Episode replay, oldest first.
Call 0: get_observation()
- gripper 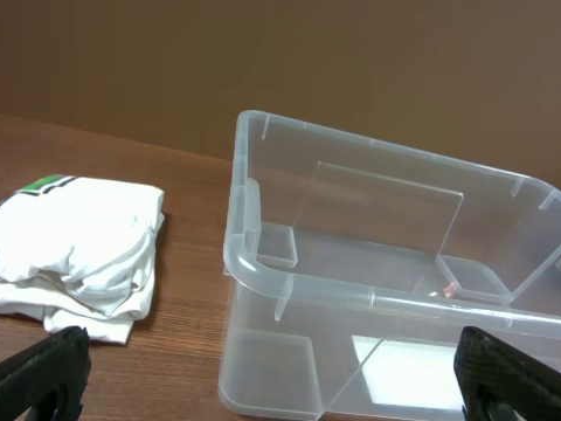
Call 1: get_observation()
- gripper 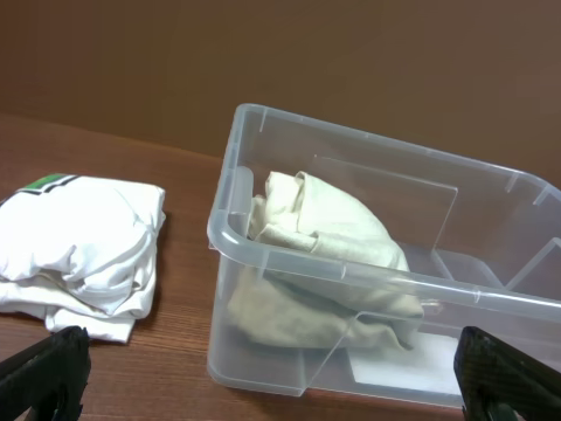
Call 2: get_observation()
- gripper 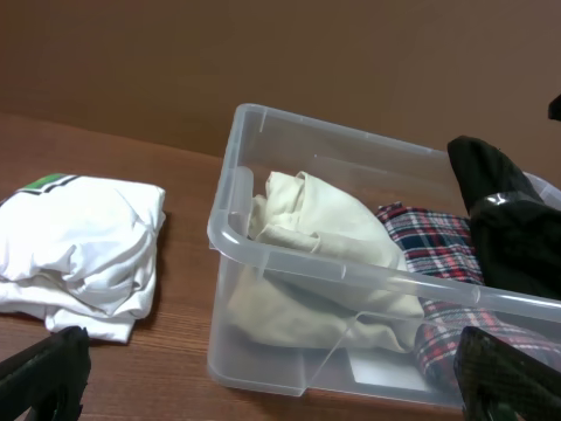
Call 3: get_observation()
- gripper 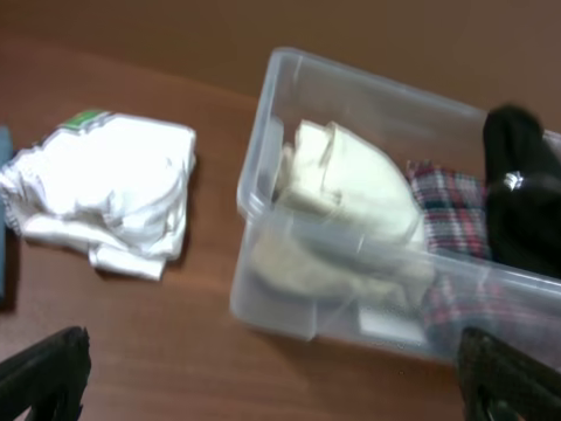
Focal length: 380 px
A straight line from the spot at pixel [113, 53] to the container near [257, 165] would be 18 inches long.
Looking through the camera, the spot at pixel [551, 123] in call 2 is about 24 inches away.
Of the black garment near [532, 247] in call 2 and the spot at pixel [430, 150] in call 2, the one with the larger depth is the spot at pixel [430, 150] in call 2.
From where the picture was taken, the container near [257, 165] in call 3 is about 9 inches away.
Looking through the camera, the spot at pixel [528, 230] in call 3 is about 14 inches away.
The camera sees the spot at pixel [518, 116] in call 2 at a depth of 24 inches.
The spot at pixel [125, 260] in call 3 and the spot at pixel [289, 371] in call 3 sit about 6 inches from each other.
